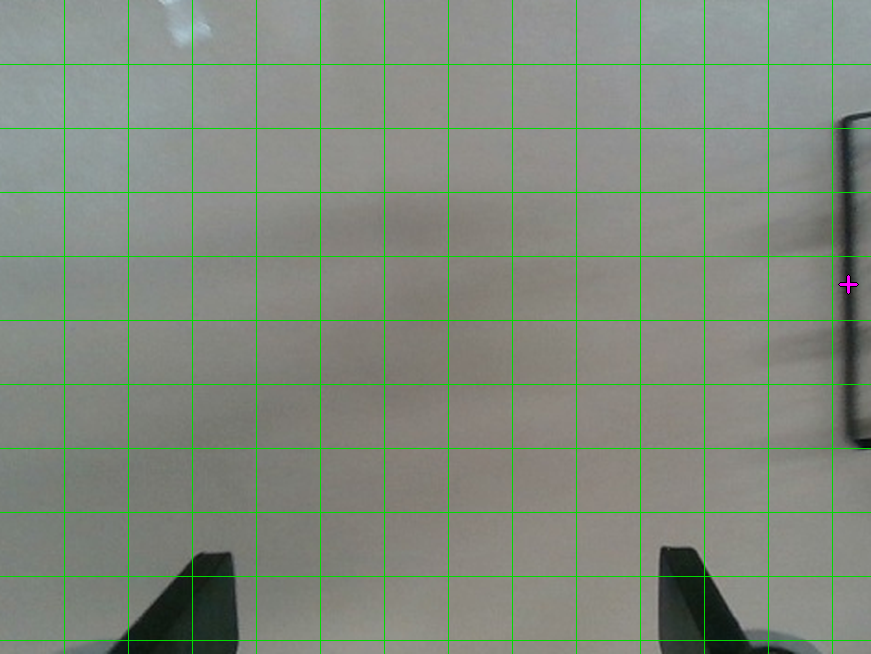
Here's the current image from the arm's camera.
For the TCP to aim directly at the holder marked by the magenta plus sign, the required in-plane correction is 9.5 inches to the right and 1.6 inches up.
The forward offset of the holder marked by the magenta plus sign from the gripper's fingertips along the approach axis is 12.2 inches.
